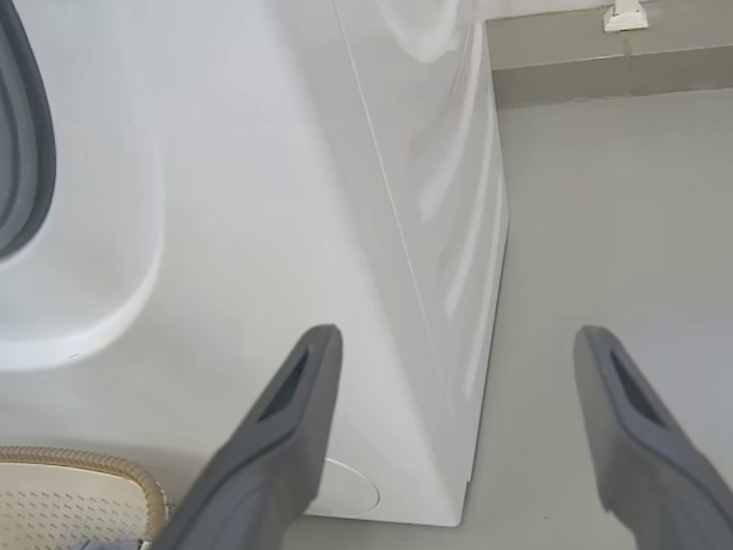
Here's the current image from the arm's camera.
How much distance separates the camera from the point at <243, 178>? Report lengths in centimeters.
25.2
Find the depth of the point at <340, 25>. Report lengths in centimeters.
23.7
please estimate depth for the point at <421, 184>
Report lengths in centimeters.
34.3
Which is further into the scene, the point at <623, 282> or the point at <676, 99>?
point at <676, 99>
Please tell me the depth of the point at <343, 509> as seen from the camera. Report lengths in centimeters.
46.2
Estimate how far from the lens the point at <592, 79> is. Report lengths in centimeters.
82.3
